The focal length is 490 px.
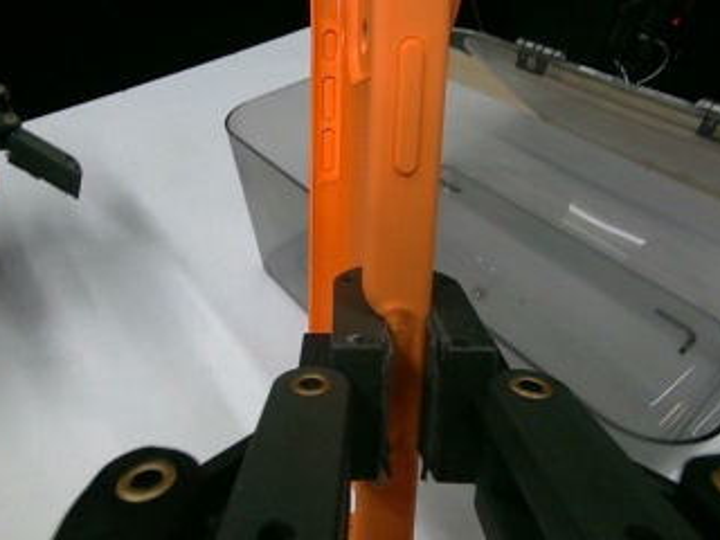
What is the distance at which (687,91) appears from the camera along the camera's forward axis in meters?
1.564

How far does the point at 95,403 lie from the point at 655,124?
0.321 meters

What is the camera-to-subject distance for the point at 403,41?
0.070 meters

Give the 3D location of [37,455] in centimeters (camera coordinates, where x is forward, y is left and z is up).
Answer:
(22.5, 15.3, -8.8)

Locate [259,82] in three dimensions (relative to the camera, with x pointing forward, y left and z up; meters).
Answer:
(0.486, 0.101, 0.188)

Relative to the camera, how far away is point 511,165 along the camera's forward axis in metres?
0.369

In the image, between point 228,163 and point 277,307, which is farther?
point 228,163

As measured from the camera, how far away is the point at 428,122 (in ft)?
0.239

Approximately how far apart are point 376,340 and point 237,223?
0.916ft

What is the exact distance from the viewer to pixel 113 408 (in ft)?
0.791

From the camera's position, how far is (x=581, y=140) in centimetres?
38.6

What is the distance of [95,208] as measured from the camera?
0.357 m

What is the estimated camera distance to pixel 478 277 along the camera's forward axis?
29.1 centimetres

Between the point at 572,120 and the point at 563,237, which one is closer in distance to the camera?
the point at 563,237

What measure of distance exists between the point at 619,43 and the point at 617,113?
131.9 centimetres

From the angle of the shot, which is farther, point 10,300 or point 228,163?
point 228,163

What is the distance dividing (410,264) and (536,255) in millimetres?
245
